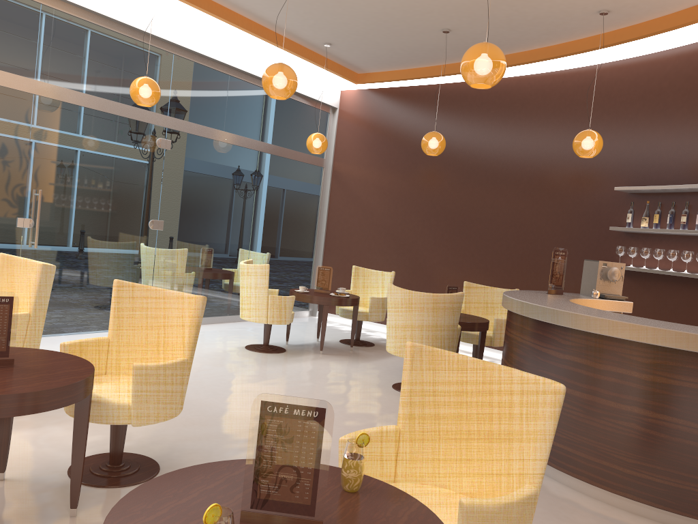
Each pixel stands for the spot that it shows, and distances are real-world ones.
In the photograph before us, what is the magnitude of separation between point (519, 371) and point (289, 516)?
114 cm

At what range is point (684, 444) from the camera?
10.9ft

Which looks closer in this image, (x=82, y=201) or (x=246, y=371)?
(x=246, y=371)

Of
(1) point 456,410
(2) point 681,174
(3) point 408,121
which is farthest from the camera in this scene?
(3) point 408,121

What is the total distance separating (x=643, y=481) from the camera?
136 inches

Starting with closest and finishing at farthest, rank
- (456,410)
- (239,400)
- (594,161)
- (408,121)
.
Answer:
(456,410) < (239,400) < (594,161) < (408,121)

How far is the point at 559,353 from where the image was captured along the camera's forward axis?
390 centimetres

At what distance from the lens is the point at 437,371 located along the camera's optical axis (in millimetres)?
2481

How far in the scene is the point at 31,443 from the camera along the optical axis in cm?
358

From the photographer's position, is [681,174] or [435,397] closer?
[435,397]

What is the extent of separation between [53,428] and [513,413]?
119 inches

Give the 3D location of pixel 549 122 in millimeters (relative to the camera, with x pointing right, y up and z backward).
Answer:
(2578, 1796, -7788)

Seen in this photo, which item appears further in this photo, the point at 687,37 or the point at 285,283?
the point at 285,283

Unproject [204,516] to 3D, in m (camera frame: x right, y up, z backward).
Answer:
(-0.29, -0.51, -1.22)

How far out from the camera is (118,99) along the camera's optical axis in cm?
685

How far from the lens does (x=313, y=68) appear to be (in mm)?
9162

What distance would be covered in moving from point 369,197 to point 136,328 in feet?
21.0

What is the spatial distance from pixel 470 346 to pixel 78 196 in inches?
214

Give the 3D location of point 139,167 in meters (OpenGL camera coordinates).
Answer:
(-2.49, 1.12, -7.18)

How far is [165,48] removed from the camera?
7.27 m

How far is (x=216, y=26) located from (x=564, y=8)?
4.17 m

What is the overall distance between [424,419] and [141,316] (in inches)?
77.9

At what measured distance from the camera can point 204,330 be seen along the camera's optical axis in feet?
25.7
